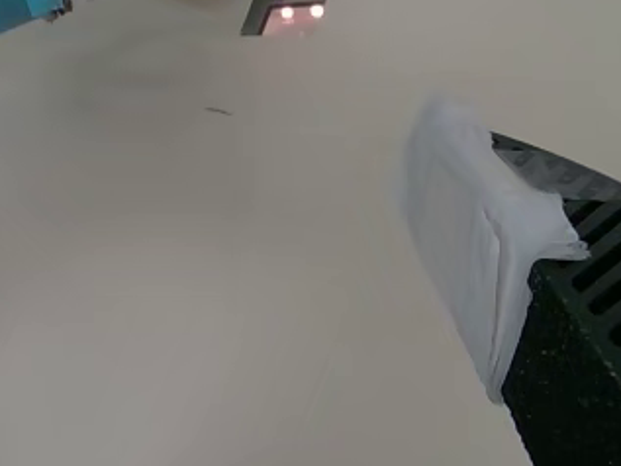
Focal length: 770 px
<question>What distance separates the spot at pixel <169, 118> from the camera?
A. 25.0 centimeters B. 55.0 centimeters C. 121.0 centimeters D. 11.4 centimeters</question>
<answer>B</answer>
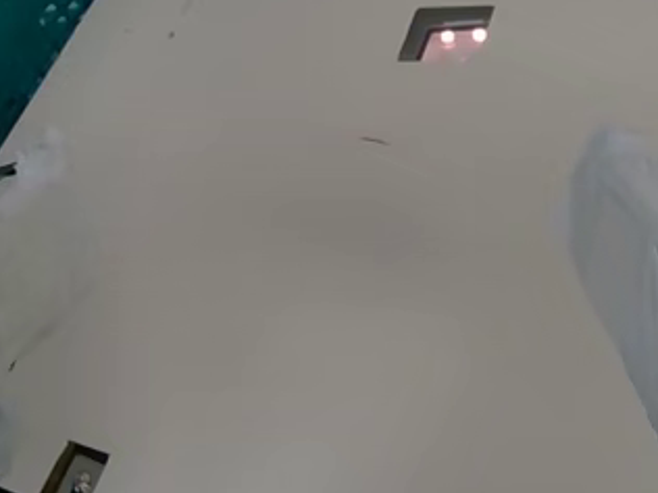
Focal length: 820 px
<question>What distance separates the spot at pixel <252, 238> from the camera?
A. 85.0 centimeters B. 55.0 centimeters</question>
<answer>B</answer>
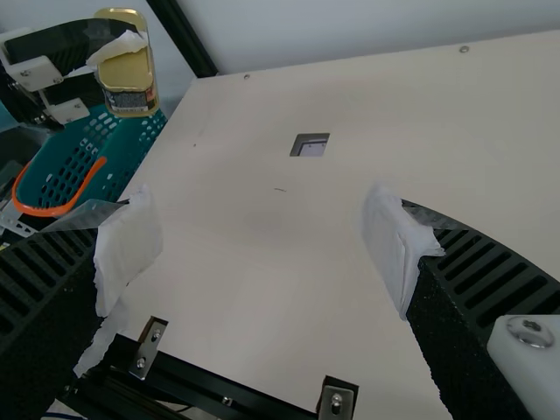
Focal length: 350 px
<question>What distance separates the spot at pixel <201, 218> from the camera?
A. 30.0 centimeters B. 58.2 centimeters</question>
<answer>B</answer>
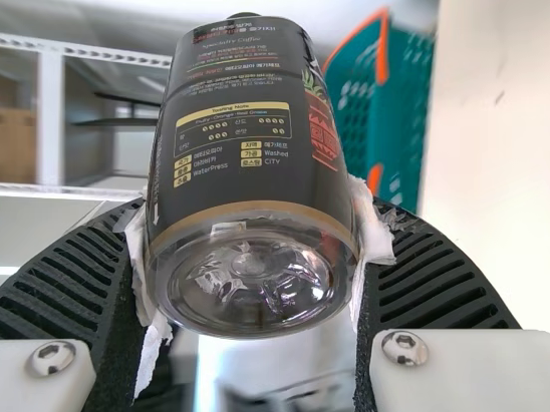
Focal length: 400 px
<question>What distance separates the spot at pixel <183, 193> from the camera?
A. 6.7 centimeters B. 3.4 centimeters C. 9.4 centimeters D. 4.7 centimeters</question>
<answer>C</answer>
